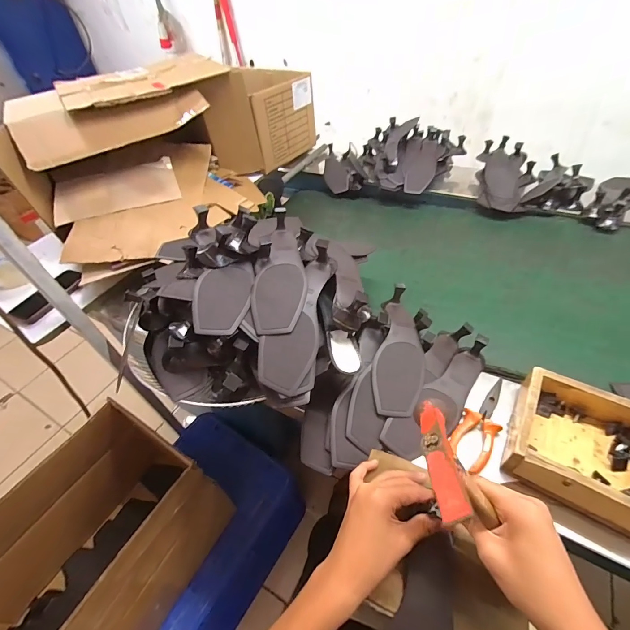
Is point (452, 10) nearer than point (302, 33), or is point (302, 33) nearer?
point (452, 10)

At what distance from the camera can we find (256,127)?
1.00m

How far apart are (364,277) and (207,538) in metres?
0.74

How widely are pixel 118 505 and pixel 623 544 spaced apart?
1.06 m

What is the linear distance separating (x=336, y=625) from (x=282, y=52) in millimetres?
2390

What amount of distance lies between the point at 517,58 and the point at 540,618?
193.4 centimetres

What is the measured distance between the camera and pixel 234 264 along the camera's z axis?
52.3 cm

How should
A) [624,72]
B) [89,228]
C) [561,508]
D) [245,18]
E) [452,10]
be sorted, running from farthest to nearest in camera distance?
[245,18]
[452,10]
[624,72]
[89,228]
[561,508]

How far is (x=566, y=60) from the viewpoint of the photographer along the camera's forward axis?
139.4 centimetres

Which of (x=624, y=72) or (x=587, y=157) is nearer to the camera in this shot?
(x=624, y=72)

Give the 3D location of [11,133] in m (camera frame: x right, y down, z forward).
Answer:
(-0.686, -0.410, 0.736)

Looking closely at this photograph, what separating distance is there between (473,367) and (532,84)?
1627 mm

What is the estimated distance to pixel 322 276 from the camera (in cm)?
52.6

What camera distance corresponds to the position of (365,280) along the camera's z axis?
77.1cm

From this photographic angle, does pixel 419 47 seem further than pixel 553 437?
Yes

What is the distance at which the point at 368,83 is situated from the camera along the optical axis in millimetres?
1859

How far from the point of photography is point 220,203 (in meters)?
0.85

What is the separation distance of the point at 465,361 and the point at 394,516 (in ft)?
0.98

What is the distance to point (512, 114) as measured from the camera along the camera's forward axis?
1.56 metres

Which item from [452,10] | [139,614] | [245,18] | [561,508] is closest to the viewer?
[561,508]

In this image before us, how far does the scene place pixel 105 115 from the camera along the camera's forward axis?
82.0 centimetres

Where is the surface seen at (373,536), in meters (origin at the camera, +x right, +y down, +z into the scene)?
(0.058, 0.219, 0.322)

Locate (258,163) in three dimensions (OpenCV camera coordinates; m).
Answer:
(-0.186, -0.496, 1.069)
